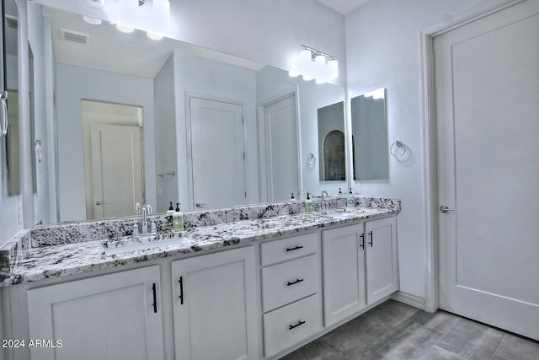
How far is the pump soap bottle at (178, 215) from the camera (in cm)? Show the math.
Endpoints: (177, 202), (178, 231)
True span ≈ 17.8 cm
Span in the image = √((178 - 177)² + (231 - 202)²) = 29 px
Focal length ≈ 260 px
Depth = focal length · true span / span in the image = 260 · 17.8 / 29 = 159.6 cm
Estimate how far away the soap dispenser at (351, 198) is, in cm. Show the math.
Endpoints: (350, 188), (350, 206)
True span ≈ 18.7 cm
Span in the image = 206 - 188 = 18 px
Depth = focal length · true span / span in the image = 260 · 18.7 / 18 = 270.1 cm
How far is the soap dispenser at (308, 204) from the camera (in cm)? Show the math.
Endpoints: (308, 192), (308, 213)
True span ≈ 18.2 cm
Span in the image = 213 - 192 = 21 px
Depth = focal length · true span / span in the image = 260 · 18.2 / 21 = 225.3 cm
